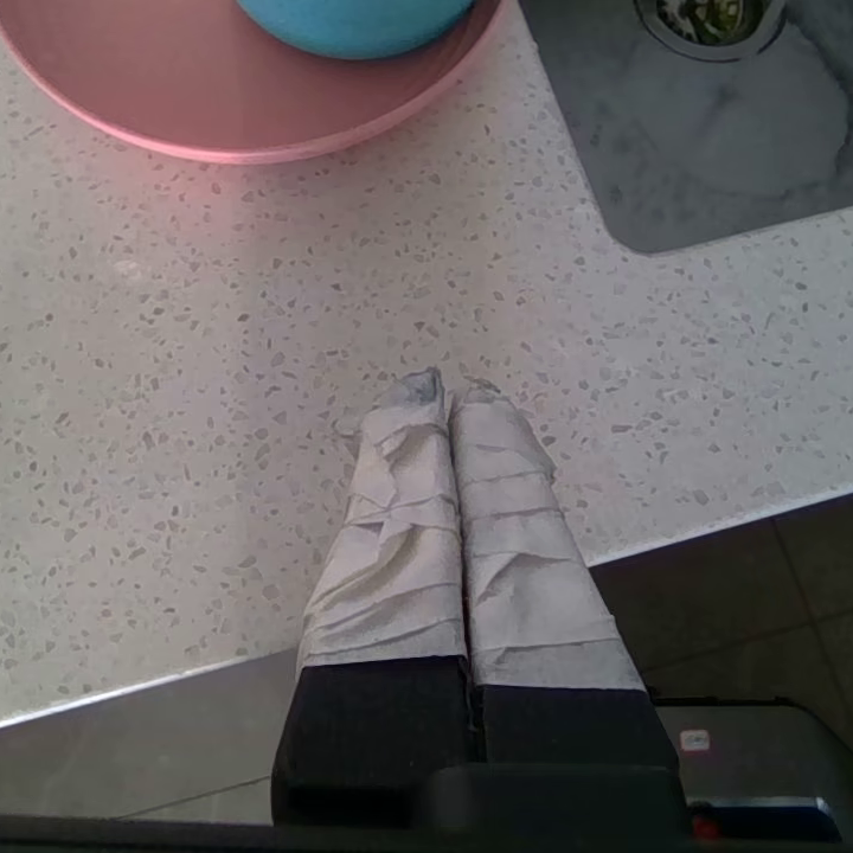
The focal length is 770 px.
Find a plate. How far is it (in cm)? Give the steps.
Location: (173, 95)
Opposite edges: (33, 82), (457, 82)
Span in pixels = 457 - 33 = 424 px
Physical span ≈ 14.9 cm
Depth = focal length · physical span / span in pixels = 770 · 14.9 / 424 = 27.1 cm
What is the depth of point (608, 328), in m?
0.27
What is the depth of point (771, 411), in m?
0.26
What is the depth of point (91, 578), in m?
0.25
